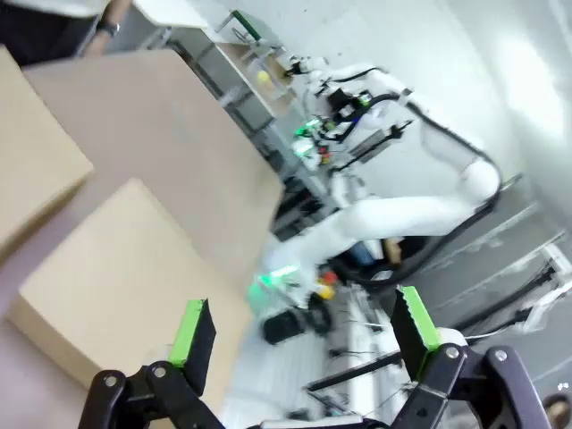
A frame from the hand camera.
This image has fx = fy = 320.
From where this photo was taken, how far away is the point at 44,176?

0.266 m

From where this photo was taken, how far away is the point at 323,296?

1.121 m

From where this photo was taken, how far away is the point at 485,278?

2.656 m

